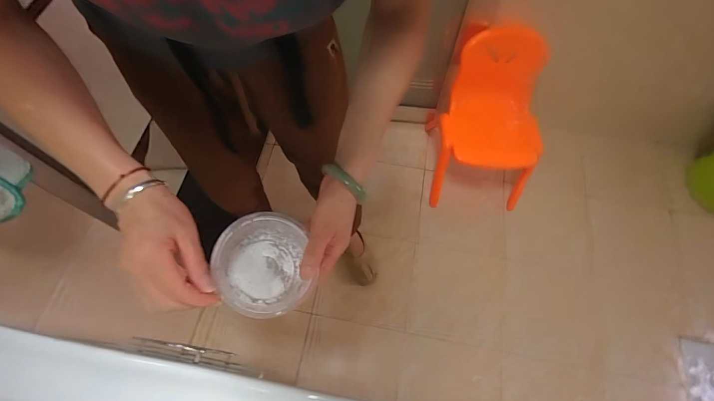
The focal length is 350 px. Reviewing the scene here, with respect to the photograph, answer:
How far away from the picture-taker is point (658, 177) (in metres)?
1.27

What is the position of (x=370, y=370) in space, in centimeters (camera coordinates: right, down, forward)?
(4.1, 50.3, 104.8)

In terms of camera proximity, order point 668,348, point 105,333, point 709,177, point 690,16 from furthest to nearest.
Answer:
point 709,177
point 668,348
point 690,16
point 105,333

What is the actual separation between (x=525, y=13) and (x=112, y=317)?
1.22 meters

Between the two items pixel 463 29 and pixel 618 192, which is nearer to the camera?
pixel 463 29

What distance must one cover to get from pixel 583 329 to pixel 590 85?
0.82 meters

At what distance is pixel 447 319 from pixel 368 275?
0.29 m

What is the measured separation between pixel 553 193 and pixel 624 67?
46.5 cm

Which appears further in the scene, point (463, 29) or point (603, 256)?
point (603, 256)

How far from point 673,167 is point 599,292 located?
1.743 feet

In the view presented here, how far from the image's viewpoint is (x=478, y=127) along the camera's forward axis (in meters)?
1.12

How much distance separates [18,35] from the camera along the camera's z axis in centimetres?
31.3

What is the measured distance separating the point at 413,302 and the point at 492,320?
25.0cm

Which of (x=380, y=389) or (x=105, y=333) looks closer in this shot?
(x=105, y=333)

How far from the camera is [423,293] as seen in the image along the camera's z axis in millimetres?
1178

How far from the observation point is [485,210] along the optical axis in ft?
4.26

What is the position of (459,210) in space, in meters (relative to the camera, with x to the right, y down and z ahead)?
(0.377, 0.038, 1.310)

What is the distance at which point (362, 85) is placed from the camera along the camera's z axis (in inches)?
16.58

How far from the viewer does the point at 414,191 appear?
1324 mm

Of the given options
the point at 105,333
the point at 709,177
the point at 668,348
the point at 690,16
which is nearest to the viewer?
the point at 105,333

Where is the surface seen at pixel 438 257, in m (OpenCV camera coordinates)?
(0.281, 0.198, 1.230)

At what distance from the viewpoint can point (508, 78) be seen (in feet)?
3.47

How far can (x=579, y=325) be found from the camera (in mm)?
1147
